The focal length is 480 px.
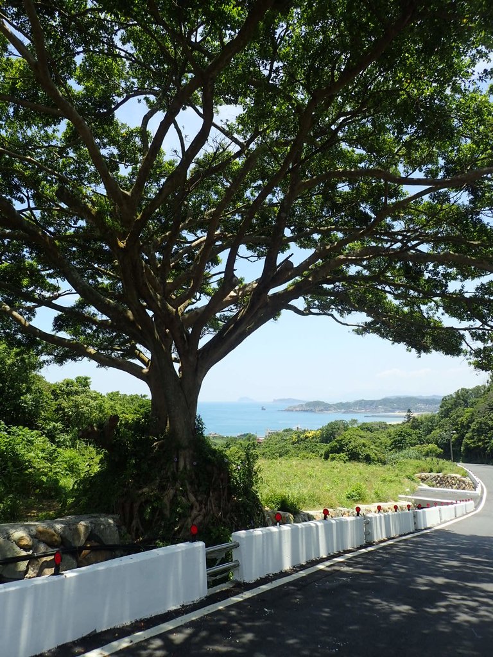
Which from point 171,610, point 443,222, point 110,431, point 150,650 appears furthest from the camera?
point 443,222

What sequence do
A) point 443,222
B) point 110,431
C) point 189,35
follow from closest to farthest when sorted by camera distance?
point 189,35
point 110,431
point 443,222

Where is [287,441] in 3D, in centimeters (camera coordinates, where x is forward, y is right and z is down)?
(7375, 631, 1717)

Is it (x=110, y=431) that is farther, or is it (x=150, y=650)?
(x=110, y=431)

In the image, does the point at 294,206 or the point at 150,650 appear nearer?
the point at 150,650

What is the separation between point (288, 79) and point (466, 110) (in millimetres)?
3368

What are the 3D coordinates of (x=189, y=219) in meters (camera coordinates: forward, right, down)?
(11.02, -1.31, -2.49)

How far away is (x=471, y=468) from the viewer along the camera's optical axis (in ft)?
168

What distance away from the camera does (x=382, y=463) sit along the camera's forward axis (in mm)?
47781

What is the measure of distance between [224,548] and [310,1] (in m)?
7.46

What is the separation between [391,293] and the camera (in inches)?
489

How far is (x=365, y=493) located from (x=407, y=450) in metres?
45.2

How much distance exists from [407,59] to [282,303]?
15.9 ft

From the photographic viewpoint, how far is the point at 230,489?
9156 mm

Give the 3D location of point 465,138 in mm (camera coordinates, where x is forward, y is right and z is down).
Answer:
(9766, 4412, -3842)

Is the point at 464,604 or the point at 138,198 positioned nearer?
the point at 464,604

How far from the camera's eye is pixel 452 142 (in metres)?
9.68

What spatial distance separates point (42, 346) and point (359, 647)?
451 inches

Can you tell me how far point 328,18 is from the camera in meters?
7.25

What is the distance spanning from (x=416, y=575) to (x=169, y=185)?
7.08 m

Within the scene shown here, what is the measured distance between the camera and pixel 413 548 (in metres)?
10.1

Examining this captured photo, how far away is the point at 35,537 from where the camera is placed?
6.23m

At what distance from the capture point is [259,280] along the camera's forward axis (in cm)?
977
